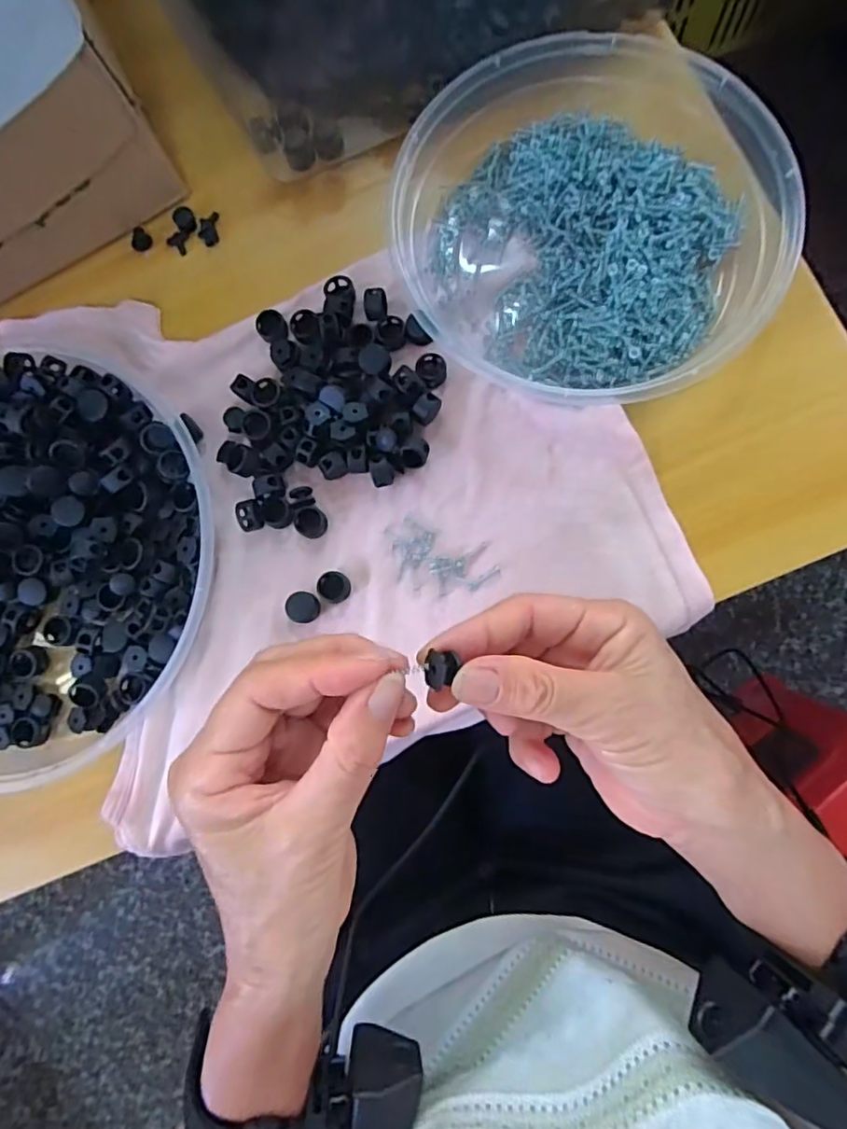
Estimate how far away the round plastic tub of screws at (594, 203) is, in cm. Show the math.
Edges: (390, 216), (805, 216)
Actual span ≈ 22.0 cm
Span in the image = 805 - 390 = 415 px
Focal length ≈ 570 px
Depth = focal length · actual span / span in the image = 570 · 22.0 / 415 = 30.2 cm
